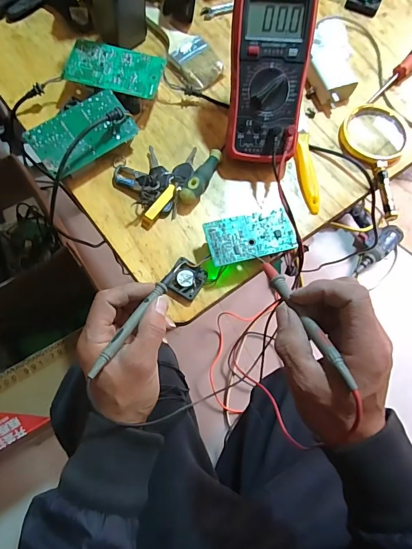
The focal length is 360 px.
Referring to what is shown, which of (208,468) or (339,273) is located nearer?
(208,468)

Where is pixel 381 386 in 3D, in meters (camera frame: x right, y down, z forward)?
(0.126, 0.081, 0.260)

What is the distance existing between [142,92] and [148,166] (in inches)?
3.64

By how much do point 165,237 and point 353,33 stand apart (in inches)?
16.70

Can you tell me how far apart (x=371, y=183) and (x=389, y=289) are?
647mm

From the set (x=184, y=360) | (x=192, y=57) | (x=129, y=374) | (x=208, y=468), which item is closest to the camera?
(x=129, y=374)

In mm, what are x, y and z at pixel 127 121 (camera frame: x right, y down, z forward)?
(-99, -190, 463)

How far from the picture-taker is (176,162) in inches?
19.12

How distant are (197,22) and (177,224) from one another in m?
0.328

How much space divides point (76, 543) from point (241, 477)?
0.398m

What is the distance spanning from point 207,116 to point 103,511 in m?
0.475

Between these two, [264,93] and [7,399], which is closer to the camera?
[264,93]

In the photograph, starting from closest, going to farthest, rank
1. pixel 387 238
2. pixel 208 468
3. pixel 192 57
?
1. pixel 208 468
2. pixel 192 57
3. pixel 387 238

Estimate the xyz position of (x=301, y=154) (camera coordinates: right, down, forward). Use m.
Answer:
(0.124, -0.155, 0.489)

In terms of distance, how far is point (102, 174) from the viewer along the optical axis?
0.466 metres

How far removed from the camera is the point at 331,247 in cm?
106.4

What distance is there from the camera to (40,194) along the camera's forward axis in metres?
0.931

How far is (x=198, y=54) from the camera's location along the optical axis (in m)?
0.526

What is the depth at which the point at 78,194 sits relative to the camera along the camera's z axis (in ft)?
1.494

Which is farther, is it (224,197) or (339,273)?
(339,273)

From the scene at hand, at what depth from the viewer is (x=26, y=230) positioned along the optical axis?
93.1 centimetres

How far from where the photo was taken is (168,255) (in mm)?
437

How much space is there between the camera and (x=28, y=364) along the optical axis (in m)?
0.581
